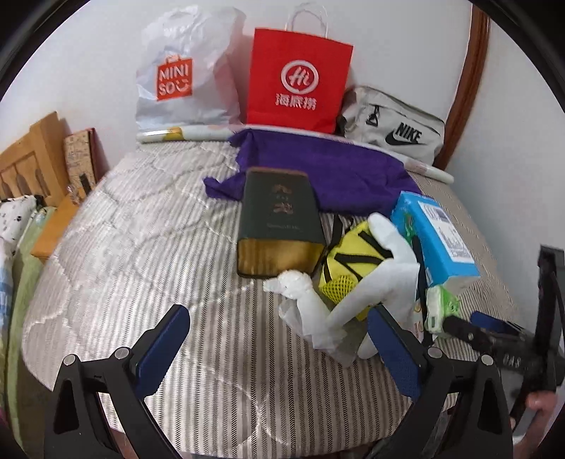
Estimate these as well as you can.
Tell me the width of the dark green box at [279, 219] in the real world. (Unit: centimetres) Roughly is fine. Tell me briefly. The dark green box at [279, 219] is roughly 8 centimetres across.
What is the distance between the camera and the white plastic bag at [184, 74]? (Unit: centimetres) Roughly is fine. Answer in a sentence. From where the picture was taken, the white plastic bag at [184, 74] is about 31 centimetres away.
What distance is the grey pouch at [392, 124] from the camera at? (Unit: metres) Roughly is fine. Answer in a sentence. The grey pouch at [392, 124] has a depth from the camera of 0.44 metres.
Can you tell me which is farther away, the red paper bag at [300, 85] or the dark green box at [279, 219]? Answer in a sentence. Checking the red paper bag at [300, 85] against the dark green box at [279, 219], the farther from the camera turns out to be the red paper bag.
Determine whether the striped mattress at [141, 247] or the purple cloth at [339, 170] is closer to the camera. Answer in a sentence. For the striped mattress at [141, 247] versus the purple cloth at [339, 170], closer to the camera is the striped mattress.
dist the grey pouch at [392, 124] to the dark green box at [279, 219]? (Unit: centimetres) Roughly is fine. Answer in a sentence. The direct distance between the grey pouch at [392, 124] and the dark green box at [279, 219] works out to 48 centimetres.
